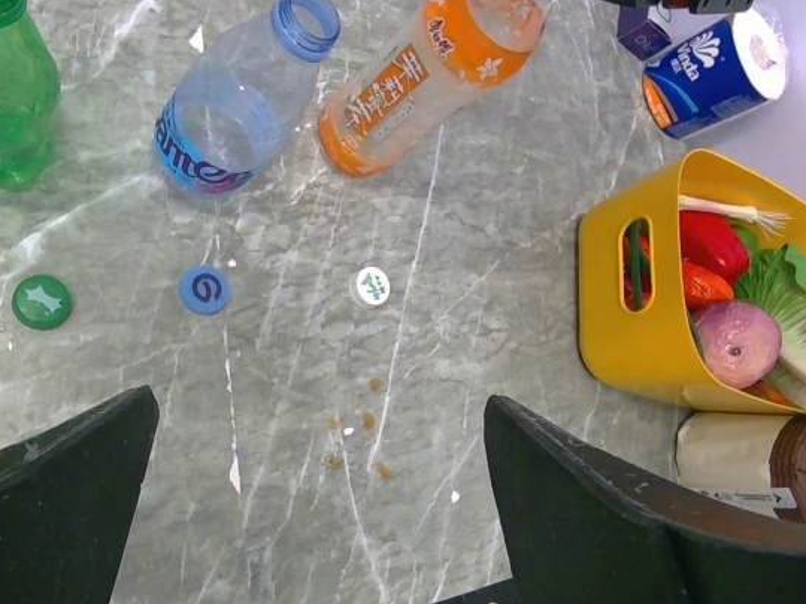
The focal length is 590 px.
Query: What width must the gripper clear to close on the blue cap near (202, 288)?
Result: The true width of the blue cap near (202, 288) is 32mm.
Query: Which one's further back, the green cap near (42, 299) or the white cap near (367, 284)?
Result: Looking at the green cap near (42, 299) and the white cap near (367, 284), the one further back is the white cap.
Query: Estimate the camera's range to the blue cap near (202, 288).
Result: The estimated depth of the blue cap near (202, 288) from the camera is 373mm.
